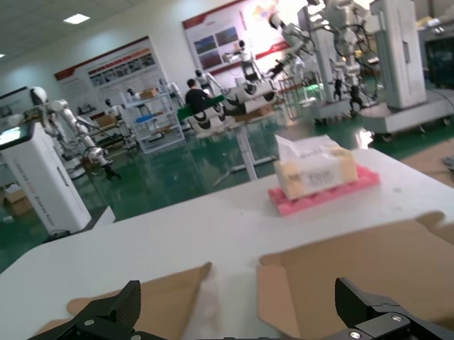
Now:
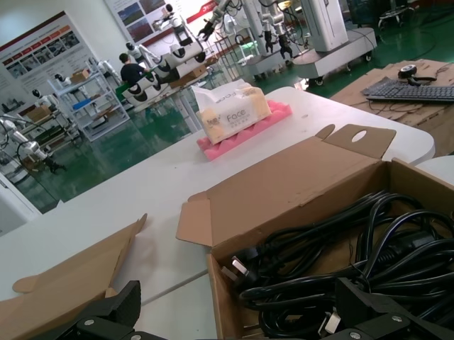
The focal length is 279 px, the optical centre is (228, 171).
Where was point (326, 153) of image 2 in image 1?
[440, 251]
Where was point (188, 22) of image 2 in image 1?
[256, 58]
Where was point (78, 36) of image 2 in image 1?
[155, 58]
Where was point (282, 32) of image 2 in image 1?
[355, 83]
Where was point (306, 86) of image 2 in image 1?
[371, 139]
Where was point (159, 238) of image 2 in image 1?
[223, 297]
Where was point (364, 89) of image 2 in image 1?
[446, 158]
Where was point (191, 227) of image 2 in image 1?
[273, 305]
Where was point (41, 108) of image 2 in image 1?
[109, 116]
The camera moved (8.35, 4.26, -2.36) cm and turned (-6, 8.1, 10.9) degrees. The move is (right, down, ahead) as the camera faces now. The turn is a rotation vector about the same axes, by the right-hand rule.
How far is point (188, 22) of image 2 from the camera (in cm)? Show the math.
Match in image 1: (256, 58)
Lens distortion: small
Without the rotation = (256, 58) rotated by (6, -8.1, -10.9) degrees = (191, 23)
Disparity in x = 191 − 188 = 3 px, too small to triangulate
Depth ≈ 597.3 cm
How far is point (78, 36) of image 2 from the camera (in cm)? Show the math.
Match in image 1: (155, 58)
Lens distortion: small
Without the rotation = (155, 58) rotated by (6, -8.1, -10.9) degrees = (81, 37)
Disparity in x = 81 − 78 = 3 px, too small to triangulate
Depth ≈ 570.3 cm
